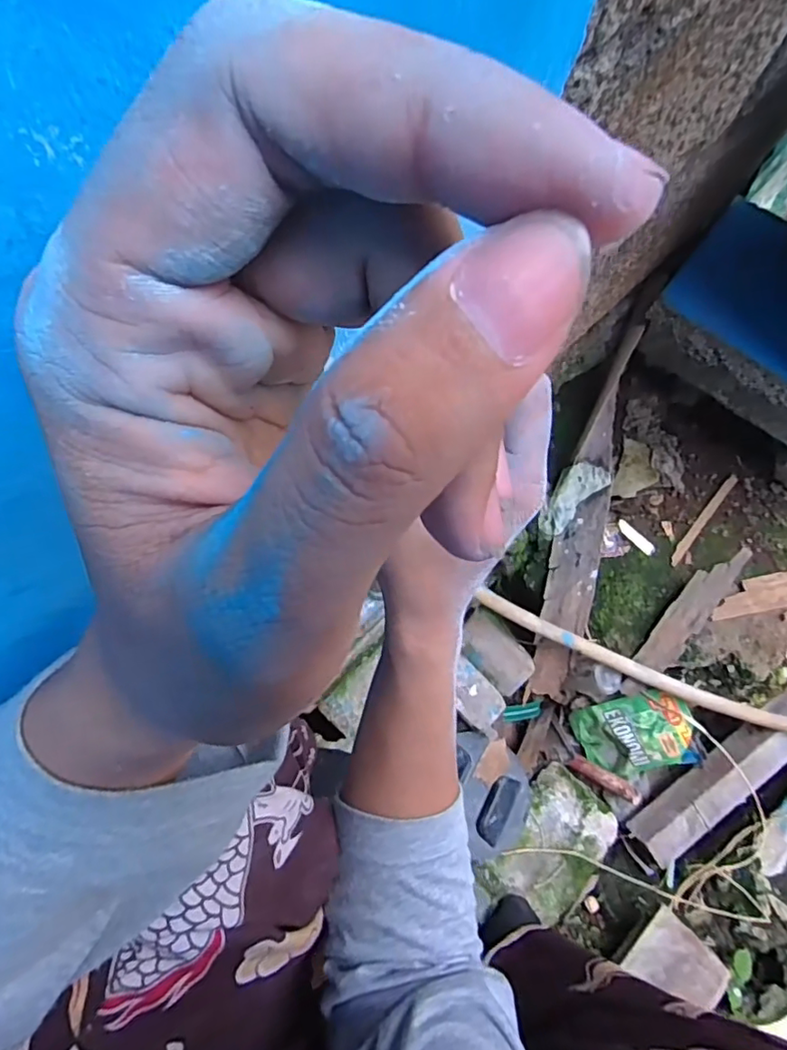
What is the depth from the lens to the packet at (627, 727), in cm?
73.8
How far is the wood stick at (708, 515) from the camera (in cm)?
73.1
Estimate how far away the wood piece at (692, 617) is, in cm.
69.4
